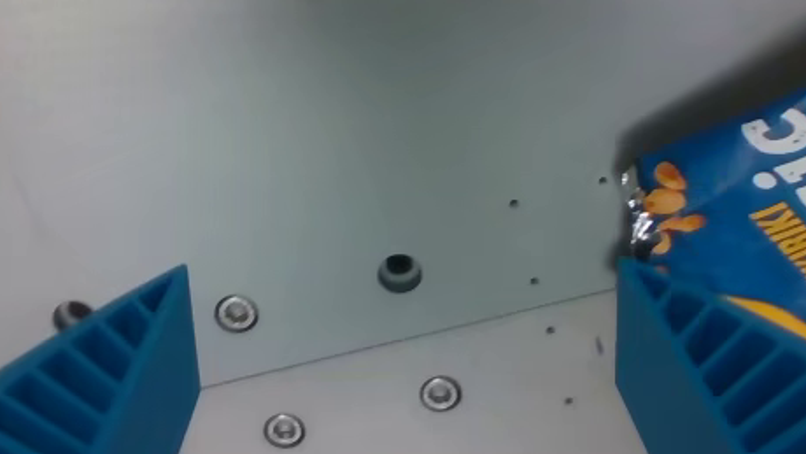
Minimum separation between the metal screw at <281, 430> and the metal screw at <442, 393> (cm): 5.3
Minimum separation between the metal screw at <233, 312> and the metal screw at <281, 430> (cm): 4.3
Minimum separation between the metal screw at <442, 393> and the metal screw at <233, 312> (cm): 7.7
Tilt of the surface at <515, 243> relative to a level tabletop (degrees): 0
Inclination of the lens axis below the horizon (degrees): 66
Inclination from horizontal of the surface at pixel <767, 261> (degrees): 8
